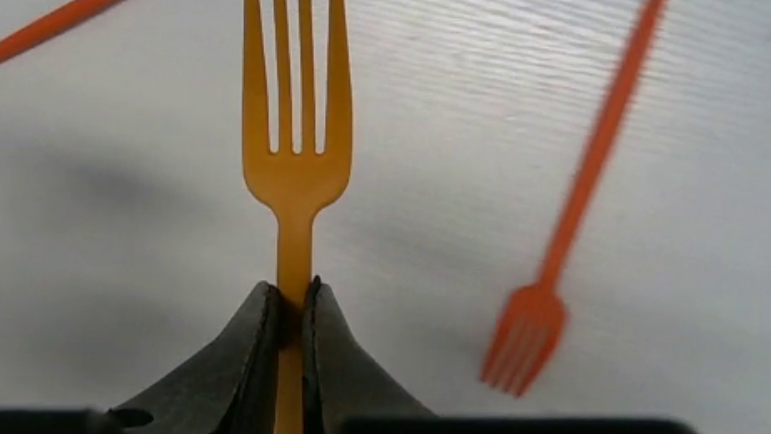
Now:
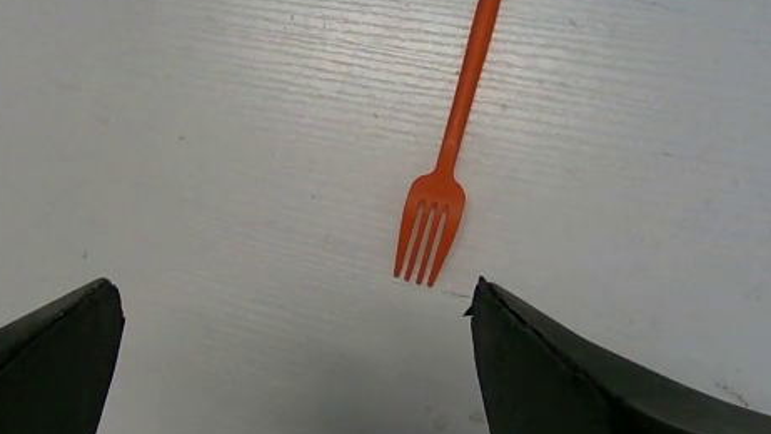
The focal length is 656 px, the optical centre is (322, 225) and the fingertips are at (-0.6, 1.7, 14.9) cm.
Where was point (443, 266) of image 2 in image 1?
[533, 380]
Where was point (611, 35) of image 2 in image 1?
[752, 151]
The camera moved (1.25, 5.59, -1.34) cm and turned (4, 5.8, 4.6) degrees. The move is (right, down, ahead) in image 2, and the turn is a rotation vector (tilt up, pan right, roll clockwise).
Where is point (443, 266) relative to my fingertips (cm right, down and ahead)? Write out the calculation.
In image 1: (533, 380)
Lens distortion: small
Without the rotation = (533, 380) rotated by (-4, -5.8, -4.6) degrees = (478, 409)
Shift in y = 409 − 266 = 143 px
Pixels from centre = 409 − 225 = 184 px
Depth = (focal length × move down − pixels from centre × move ahead) / shift = (656 × 5.59 − 184 × (-1.34)) / 143 = (3667.04 − (-246.56)) / 143 = 3913.6 / 143 = 27.4 cm
Right of the camera = (x − centre x) × depth / focal length = (443 − 322) × 27.4 / 656 = 5.1 cm
Down from the camera = (y − centre y) × depth / focal length = (266 − 225) × 27.4 / 656 = 1.7 cm
Offset = (right, down, depth) − fingertips = (5.1, 1.7, 27.4) − (-0.6, 1.7, 14.9) = (5.7, 0.0, 12.5) cm
Between the fingers? no
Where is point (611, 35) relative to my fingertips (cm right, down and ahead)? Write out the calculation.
In image 1: (752, 151)
Lens distortion: small
Without the rotation = (752, 151) rotated by (-4, -5.8, -4.6) degrees = (655, 171)
Shift in y = 171 − 35 = 136 px
Pixels from centre = 171 − 225 = -54 px
Depth = (focal length × move down − pixels from centre × move ahead) / shift = (656 × 5.59 − (-54) × (-1.34)) / 136 = (3667.04 − 72.36) / 136 = 3594.68 / 136 = 26.4 cm
Right of the camera = (x − centre x) × depth / focal length = (611 − 322) × 26.4 / 656 = 11.6 cm
Down from the camera = (y − centre y) × depth / focal length = (35 − 225) × 26.4 / 656 = -7.6 cm
Offset = (right, down, depth) − fingertips = (11.6, -7.6, 26.4) − (-0.6, 1.7, 14.9) = (12.2, -9.3, 11.5) cm
Between the fingers? no
